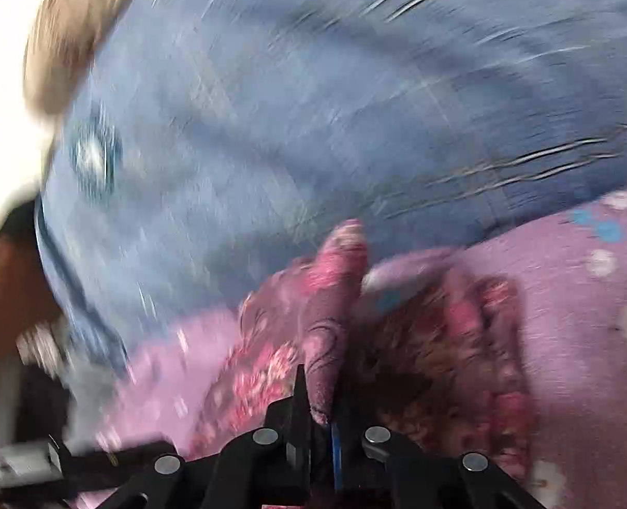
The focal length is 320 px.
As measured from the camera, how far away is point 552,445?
0.098m

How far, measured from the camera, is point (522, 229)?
0.594 ft

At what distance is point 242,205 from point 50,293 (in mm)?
804

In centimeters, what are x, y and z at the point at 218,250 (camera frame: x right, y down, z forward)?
(-9.2, -0.5, 30.2)

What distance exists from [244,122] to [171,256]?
0.193 meters

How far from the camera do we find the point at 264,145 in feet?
0.742

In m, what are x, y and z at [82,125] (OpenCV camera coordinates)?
(-0.301, -0.180, 0.315)

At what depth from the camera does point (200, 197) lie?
0.282 meters

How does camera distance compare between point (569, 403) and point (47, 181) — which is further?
point (47, 181)

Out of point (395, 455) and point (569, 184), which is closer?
point (395, 455)

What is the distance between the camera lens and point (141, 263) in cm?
38.0

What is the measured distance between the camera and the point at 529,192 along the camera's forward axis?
161 millimetres

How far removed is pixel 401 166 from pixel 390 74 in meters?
0.059

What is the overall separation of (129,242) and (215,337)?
175 millimetres

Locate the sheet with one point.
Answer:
[620, 349]

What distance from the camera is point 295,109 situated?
202 mm

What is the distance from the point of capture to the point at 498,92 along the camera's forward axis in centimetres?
14.2

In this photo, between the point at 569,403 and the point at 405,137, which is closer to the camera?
the point at 569,403
